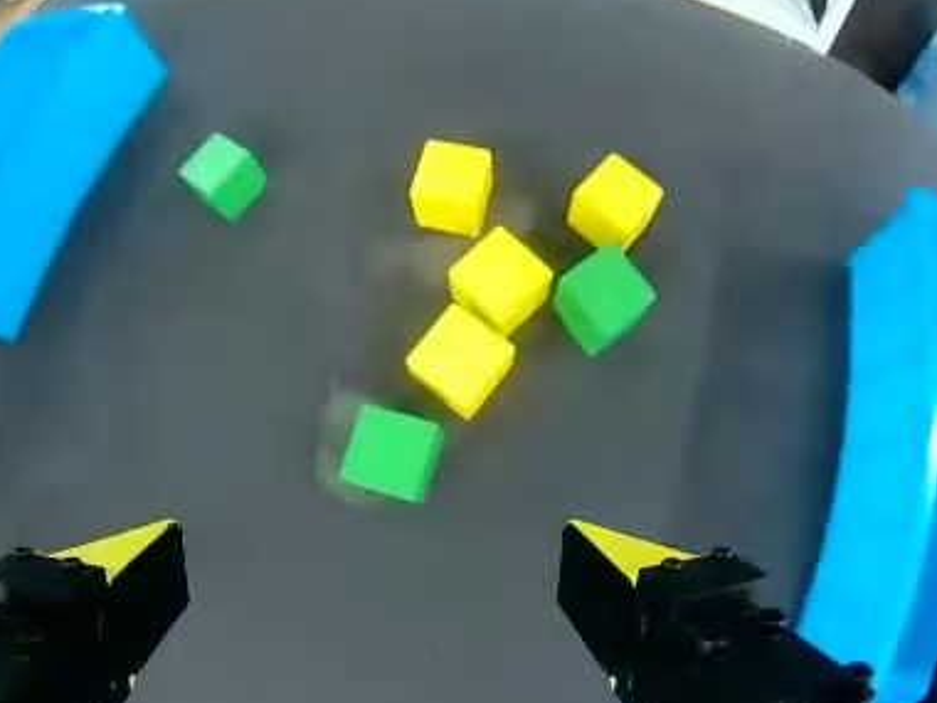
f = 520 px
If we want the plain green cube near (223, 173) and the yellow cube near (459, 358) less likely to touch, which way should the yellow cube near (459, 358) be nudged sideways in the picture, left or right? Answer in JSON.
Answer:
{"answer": "right"}
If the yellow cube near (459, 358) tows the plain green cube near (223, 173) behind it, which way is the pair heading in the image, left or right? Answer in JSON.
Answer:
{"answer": "right"}
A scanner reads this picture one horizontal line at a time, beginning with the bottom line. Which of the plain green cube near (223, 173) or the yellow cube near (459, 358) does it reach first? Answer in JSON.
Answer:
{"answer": "the yellow cube"}
